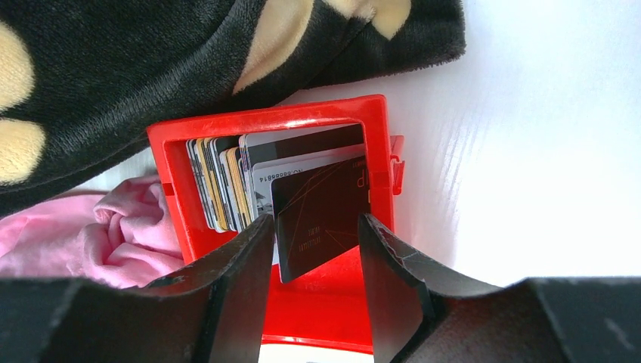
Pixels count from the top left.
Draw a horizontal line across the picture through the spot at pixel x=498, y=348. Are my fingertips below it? No.
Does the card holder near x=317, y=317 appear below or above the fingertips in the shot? In the shot, the card holder near x=317, y=317 is below the fingertips.
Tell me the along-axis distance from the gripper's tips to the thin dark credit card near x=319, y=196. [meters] Looks like 0.012 m.
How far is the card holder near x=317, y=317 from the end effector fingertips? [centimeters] The fingertips are 12.1 cm from the card holder near x=317, y=317.
